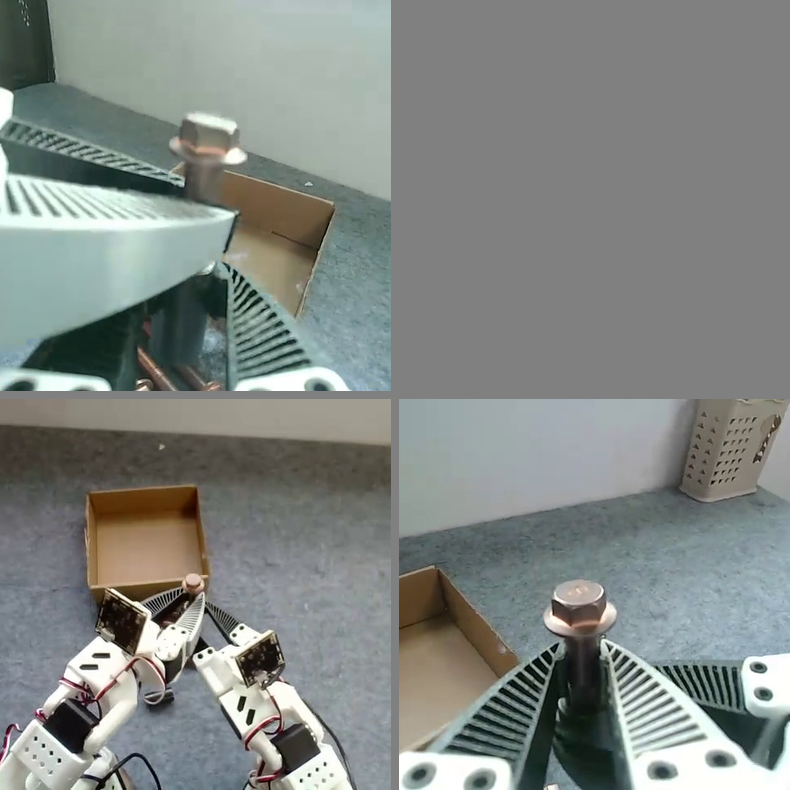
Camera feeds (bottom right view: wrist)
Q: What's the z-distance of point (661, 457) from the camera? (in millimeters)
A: 592 millimeters.
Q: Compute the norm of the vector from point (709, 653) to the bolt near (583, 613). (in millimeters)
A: 270 millimeters.
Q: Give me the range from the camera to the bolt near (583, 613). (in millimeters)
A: 101 millimeters.
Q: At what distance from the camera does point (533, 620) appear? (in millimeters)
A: 356 millimeters.
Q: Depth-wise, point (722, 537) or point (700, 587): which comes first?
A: Point (700, 587).
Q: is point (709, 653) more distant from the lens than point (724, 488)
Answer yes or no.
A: No.
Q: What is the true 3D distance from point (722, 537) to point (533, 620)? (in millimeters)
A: 313 millimeters.
